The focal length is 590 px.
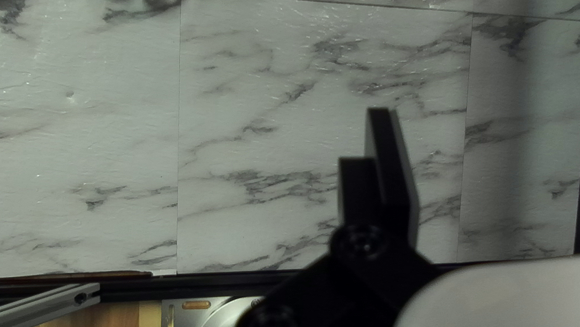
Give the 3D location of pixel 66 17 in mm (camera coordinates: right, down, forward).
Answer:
(-205, -134, 540)

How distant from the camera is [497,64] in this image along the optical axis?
64.0cm

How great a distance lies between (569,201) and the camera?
0.687m

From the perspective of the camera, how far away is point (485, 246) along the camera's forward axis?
67.1 cm

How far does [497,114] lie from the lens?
2.130 feet

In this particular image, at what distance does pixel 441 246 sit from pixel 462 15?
0.842 feet

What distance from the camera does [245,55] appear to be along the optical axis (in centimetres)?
58.0

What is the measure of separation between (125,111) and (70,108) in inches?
1.92

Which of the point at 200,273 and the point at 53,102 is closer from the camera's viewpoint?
the point at 53,102

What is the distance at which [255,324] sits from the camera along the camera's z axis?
94mm

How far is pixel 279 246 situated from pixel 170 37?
239mm

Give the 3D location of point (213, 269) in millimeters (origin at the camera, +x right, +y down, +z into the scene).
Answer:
(-78, 108, 609)

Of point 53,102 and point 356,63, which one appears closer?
point 53,102

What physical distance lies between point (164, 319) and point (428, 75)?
374 mm

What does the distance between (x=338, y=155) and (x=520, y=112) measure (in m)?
0.220

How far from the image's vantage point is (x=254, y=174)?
1.974 ft

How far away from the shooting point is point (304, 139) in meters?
0.607

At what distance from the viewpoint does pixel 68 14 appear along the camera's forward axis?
540mm

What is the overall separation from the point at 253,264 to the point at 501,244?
28.8 cm

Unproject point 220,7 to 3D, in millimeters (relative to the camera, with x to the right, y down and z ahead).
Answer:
(-67, -152, 568)
